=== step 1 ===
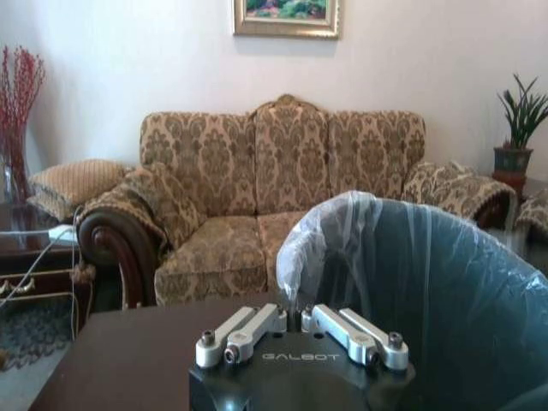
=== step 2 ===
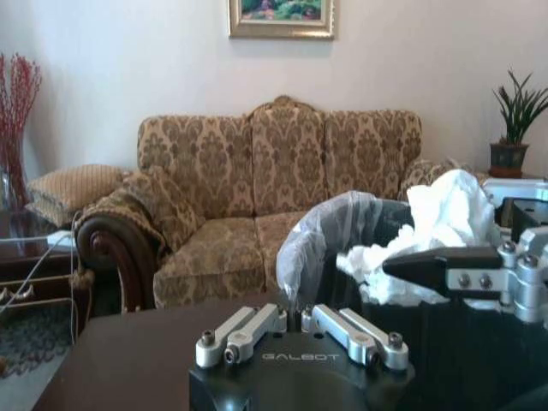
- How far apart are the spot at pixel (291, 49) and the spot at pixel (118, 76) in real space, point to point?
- Roughly 1.30m.
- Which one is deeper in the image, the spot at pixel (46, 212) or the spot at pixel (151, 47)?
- The spot at pixel (151, 47) is more distant.
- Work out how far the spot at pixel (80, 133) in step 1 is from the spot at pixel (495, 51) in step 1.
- Around 3.45m, point to point.
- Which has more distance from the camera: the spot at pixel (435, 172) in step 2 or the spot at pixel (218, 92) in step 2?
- That would be the spot at pixel (218, 92) in step 2.
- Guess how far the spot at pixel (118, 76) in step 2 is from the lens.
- It's about 2.01m away.
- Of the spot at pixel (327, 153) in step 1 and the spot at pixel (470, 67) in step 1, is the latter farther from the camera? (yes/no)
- yes
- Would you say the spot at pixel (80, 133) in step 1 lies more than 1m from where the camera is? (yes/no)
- yes
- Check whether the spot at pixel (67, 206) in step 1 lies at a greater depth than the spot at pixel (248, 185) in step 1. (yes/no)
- no
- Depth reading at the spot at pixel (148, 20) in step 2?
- Looks like 1.98m.
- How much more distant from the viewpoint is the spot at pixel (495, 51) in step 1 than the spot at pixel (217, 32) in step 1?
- My estimate is 0.37m.
